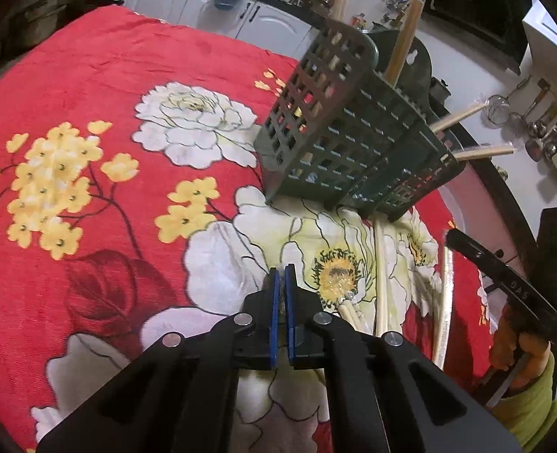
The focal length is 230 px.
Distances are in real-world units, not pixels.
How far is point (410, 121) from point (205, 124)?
14.6cm

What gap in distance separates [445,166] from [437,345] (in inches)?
6.81

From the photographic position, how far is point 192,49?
22.6 centimetres

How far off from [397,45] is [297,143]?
0.120m

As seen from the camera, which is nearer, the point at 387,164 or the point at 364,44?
the point at 364,44

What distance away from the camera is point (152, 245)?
9.7 cm

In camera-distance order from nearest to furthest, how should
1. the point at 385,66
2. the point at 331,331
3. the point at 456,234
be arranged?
the point at 331,331, the point at 385,66, the point at 456,234

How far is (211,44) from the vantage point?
10.65 inches

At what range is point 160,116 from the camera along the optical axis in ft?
0.450

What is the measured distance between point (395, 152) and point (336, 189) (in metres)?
0.054

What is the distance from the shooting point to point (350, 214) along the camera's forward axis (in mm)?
194

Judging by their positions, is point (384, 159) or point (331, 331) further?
point (384, 159)

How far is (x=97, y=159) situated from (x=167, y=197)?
5.5cm

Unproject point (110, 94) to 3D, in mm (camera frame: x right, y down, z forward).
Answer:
(-135, -105, 121)

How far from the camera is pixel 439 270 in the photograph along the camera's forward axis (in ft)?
0.799

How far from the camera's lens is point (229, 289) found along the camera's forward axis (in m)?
0.104

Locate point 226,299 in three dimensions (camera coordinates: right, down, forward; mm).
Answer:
(-24, 34, 101)

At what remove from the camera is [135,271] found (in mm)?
87

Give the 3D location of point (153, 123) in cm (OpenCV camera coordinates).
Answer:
(-8.9, -7.2, 13.2)

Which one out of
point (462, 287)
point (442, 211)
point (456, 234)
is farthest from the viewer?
point (442, 211)

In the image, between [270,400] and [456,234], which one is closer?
[270,400]

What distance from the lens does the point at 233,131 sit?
168 millimetres

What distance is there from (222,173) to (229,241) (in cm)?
5.0
